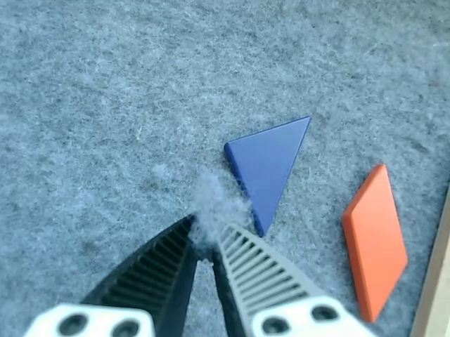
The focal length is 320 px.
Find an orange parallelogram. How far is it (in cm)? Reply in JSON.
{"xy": [374, 242], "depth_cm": 14.4}
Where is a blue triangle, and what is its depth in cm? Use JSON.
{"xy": [267, 165], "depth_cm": 14.6}
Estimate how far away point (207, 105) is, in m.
0.157
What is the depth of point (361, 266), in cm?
14.1
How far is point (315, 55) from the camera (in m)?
0.173
